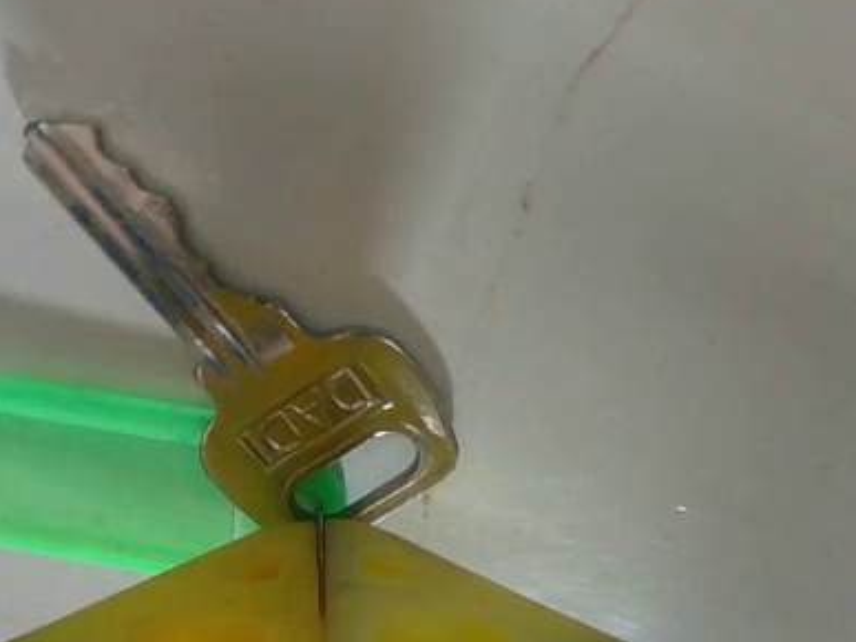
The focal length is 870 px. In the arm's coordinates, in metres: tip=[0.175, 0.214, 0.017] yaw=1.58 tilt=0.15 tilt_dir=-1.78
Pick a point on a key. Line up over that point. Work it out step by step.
Key: pixel (301, 395)
Where the gripper would land: (328, 534)
Error right in the picture ≈ -0.003 m
Error up in the picture ≈ 0.022 m
Picture right, in the arm's axes = (cos(yaw), sin(yaw)) = (cos(1.58), sin(1.58)) = (-0.009, 1.000)
Picture up, in the arm's axes = (-sin(yaw), cos(yaw)) = (-1.000, -0.009)
Move = error right × picture right + error up × picture up = -0.003 × (-0.009, 1.000) + 0.022 × (-1.000, -0.009) = (-0.022, -0.003) m
Goal = tip + move = (0.175, 0.214) + (-0.022, -0.003) = (0.153, 0.211) m
Distance to move = √((-0.022)² + (-0.003)²) = 0.022 m
Already lined up (within 0.02 m)? 0.022 ≥ 0.02, so no
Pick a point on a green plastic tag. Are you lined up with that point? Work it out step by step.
Green plastic tag: pixel (51, 468)
Where the gripper would land: (328, 534)
Error right in the picture ≈ -0.032 m
Error up in the picture ≈ 0.006 m
Picture right, in the arm's axes = (cos(yaw), sin(yaw)) = (cos(1.58), sin(1.58)) = (-0.009, 1.000)
Picture up, in the arm's axes = (-sin(yaw), cos(yaw)) = (-1.000, -0.009)
Move = error right × picture right + error up × picture up = -0.032 × (-0.009, 1.000) + 0.006 × (-1.000, -0.009) = (-0.006, -0.032) m
Goal = tip + move = (0.175, 0.214) + (-0.006, -0.032) = (0.169, 0.182) m
Distance to move = √((-0.006)² + (-0.032)²) = 0.033 m
Lined up (within 0.02 m)? 0.033 ≥ 0.02, so no
